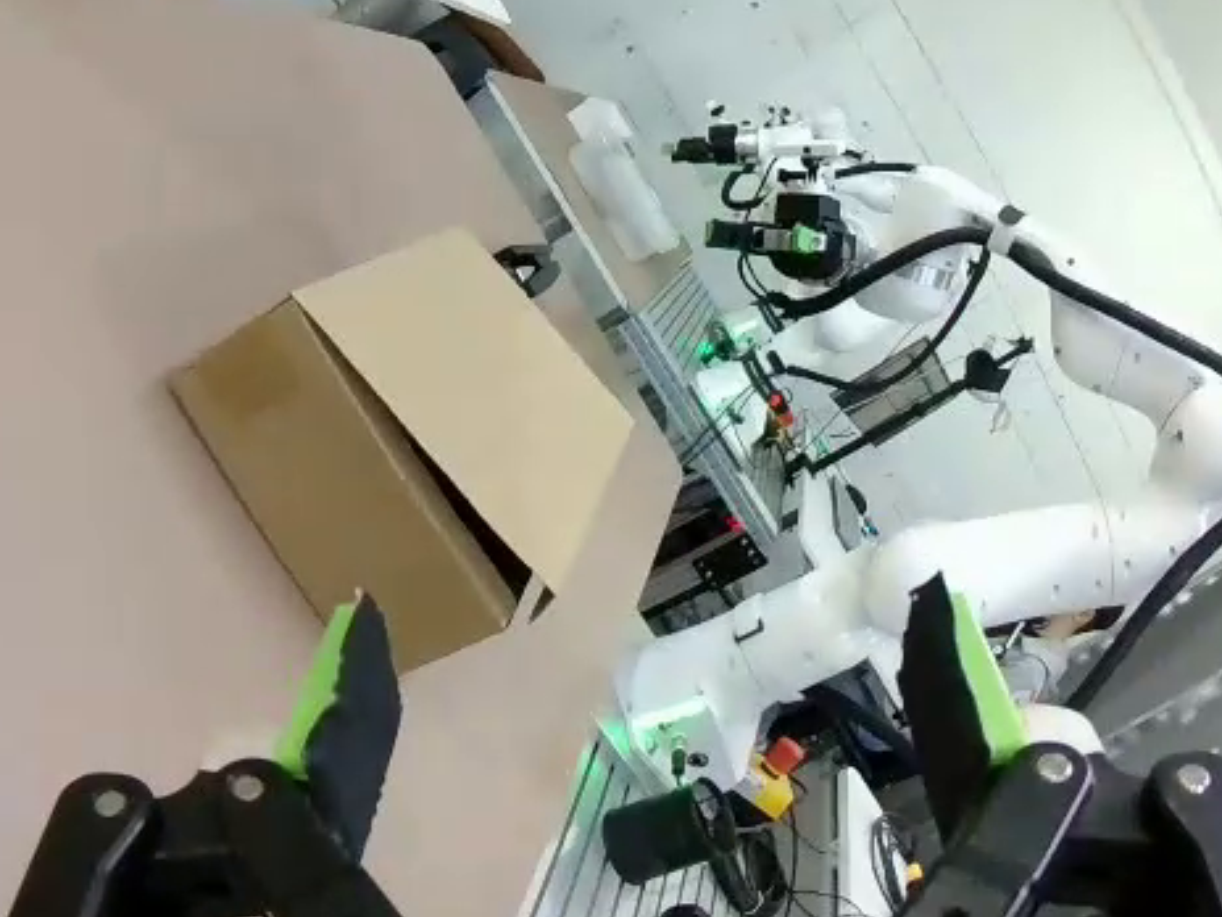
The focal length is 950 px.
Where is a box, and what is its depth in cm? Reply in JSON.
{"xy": [404, 422], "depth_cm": 41.7}
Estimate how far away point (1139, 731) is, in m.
2.867
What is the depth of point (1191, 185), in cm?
300.4
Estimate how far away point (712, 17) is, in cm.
322.1
